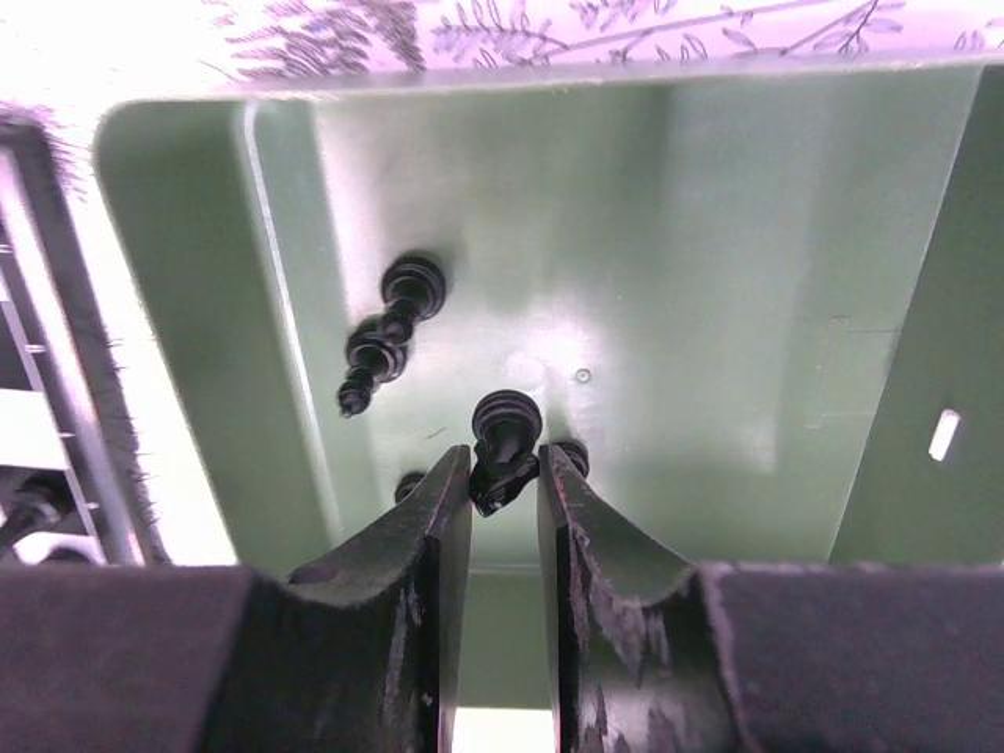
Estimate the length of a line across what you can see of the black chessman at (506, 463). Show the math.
Physical size ≈ 2.9 cm
Opposite edges: (505, 504), (508, 390)
Size in the image = sqrt((508 - 505)^2 + (504 - 390)^2) = 114 px
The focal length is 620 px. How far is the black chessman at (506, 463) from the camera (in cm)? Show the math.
Distance from the camera = focal length * physical size / size in the image = 620 * 2.9 / 114 = 15.8 cm
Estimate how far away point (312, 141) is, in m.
0.167
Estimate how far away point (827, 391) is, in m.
0.196
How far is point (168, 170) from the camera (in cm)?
13.5
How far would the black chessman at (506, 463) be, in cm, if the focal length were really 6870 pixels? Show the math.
Distance from the camera = focal length * physical size / size in the image = 6870 * 2.9 / 114 = 174.8 cm
